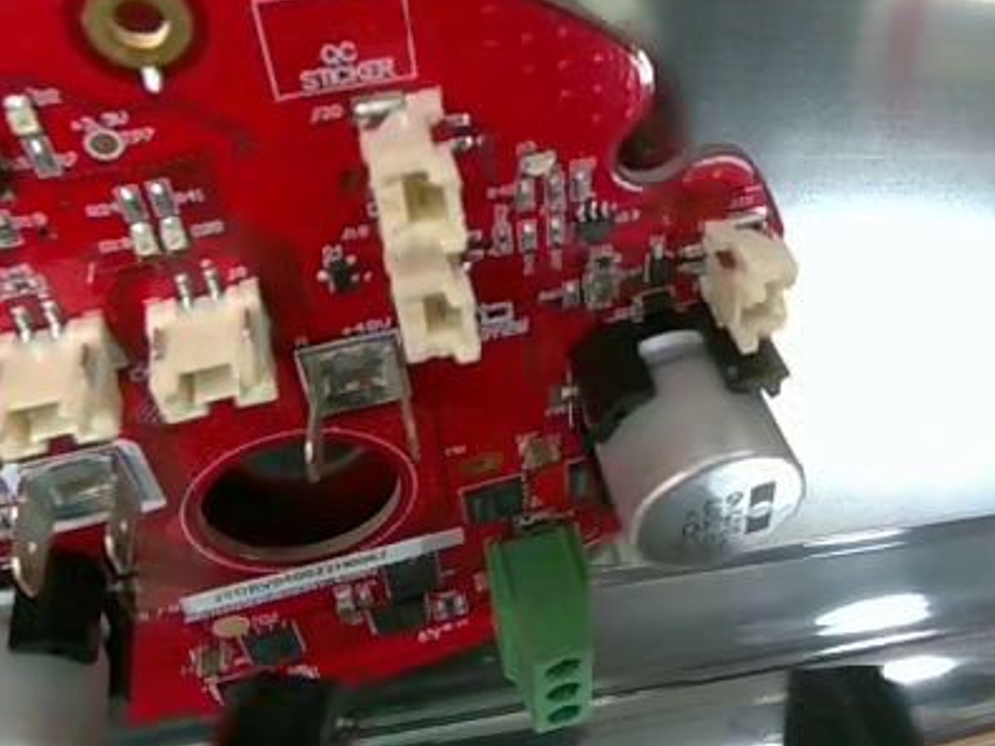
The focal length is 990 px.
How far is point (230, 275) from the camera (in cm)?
7.1
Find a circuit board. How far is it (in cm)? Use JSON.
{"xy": [255, 147], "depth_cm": 6.5}
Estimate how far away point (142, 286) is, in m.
0.070
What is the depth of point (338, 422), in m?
0.085
